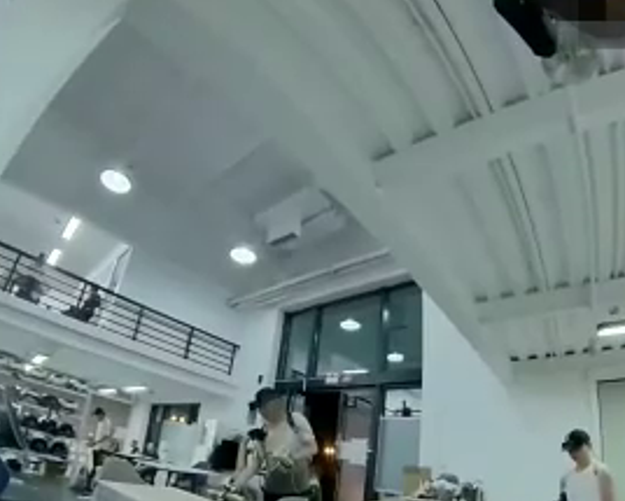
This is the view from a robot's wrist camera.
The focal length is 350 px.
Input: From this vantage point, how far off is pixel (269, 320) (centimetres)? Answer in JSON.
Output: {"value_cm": 740.9}
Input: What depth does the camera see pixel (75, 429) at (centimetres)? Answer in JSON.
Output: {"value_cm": 437.6}
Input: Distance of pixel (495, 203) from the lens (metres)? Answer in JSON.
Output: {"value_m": 2.175}
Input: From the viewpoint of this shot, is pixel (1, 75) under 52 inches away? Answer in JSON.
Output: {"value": true}
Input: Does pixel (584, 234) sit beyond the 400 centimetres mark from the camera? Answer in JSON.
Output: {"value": false}
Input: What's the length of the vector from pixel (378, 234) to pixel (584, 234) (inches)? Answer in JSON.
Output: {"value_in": 57.0}
